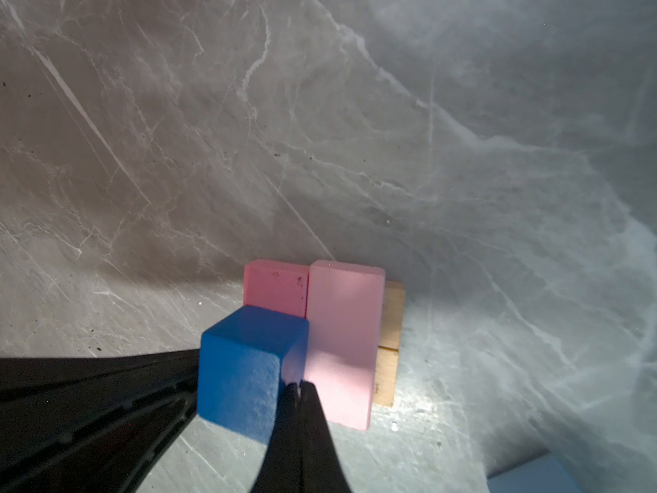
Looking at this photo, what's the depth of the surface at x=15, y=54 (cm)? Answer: Looks like 16.7cm.
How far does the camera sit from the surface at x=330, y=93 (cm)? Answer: Estimated at 13.1cm.
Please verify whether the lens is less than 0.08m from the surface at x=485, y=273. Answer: no
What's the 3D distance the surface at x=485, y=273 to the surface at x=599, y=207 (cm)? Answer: Around 4.5cm.
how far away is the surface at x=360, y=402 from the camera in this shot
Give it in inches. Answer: It's about 4.5in away.
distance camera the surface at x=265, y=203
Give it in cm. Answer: I'd estimate 14.3cm.
